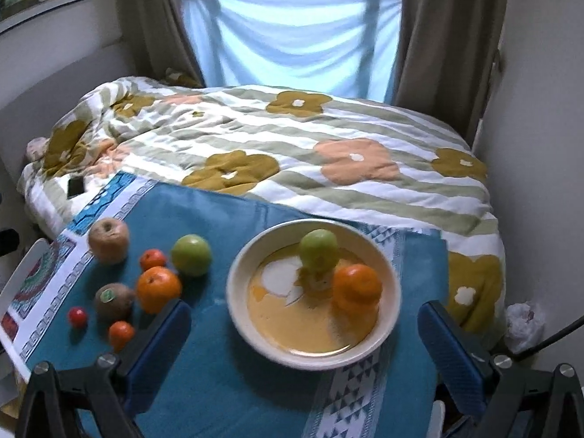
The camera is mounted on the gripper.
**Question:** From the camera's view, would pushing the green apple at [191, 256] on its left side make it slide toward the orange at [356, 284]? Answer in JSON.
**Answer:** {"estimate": "yes"}

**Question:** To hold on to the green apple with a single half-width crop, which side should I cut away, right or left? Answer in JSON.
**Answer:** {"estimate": "right"}

